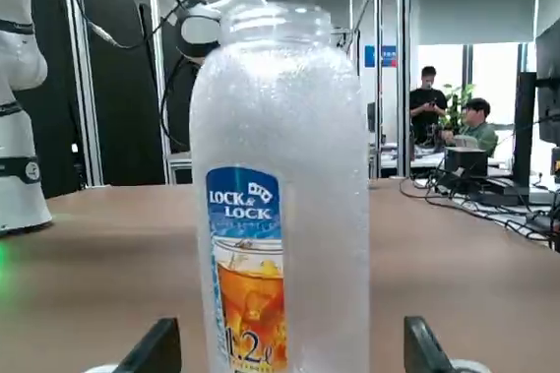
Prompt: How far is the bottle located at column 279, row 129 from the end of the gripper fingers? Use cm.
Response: 7.9 centimetres

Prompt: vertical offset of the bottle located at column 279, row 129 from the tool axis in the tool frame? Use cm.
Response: 7.8 centimetres up

